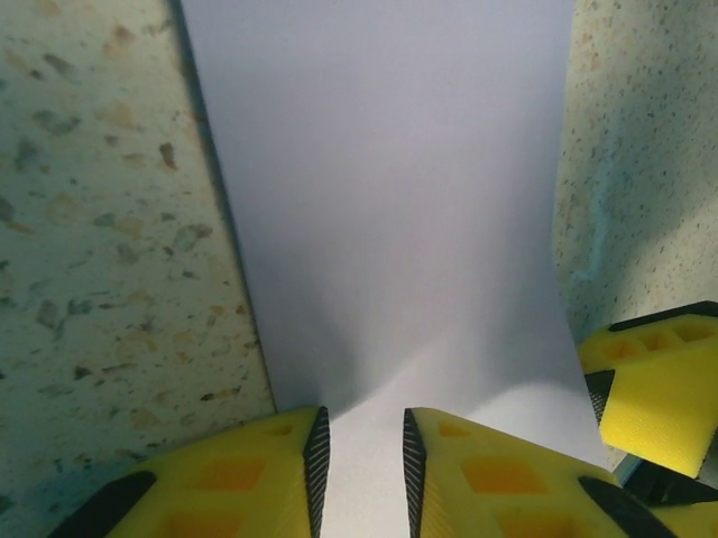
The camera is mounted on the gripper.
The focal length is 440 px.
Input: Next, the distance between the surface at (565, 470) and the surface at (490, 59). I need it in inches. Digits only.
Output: 3.2
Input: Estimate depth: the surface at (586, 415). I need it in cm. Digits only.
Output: 15.3
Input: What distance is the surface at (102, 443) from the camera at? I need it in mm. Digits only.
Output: 66
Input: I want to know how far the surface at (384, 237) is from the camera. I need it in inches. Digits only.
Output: 3.6
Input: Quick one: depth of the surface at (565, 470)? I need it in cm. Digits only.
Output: 6.4
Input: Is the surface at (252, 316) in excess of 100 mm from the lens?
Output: No.
